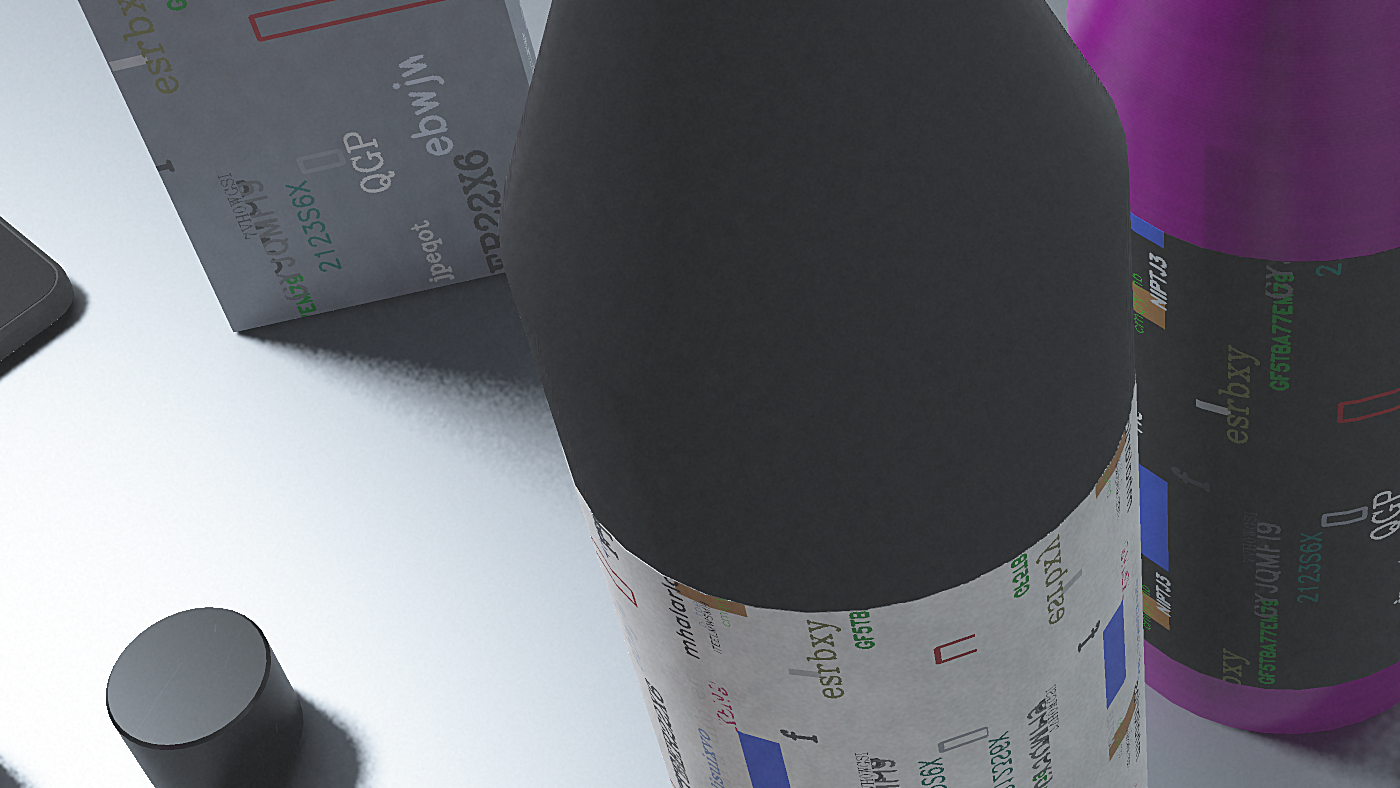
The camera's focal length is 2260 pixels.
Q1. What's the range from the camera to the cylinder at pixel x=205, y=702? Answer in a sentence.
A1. Judging by eye, the cylinder at pixel x=205, y=702 is 0.440 m from the camera.

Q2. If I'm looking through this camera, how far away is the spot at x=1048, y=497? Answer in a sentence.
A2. The camera is separated from the spot at x=1048, y=497 by 0.272 m.

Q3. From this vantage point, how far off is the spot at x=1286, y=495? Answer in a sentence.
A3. Seen from the camera, the spot at x=1286, y=495 lies at a depth of 0.370 m.

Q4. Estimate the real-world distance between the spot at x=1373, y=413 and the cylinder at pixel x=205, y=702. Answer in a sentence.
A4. The segment joining the spot at x=1373, y=413 and the cylinder at pixel x=205, y=702 has a length of 0.226 m.

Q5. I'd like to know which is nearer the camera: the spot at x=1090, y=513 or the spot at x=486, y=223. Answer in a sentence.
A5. Between the spot at x=1090, y=513 and the spot at x=486, y=223, the one closer to the camera is the spot at x=1090, y=513.

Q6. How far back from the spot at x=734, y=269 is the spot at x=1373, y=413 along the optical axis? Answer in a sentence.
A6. Compared with the spot at x=734, y=269, the spot at x=1373, y=413 is farther from the lens by 0.114 m.

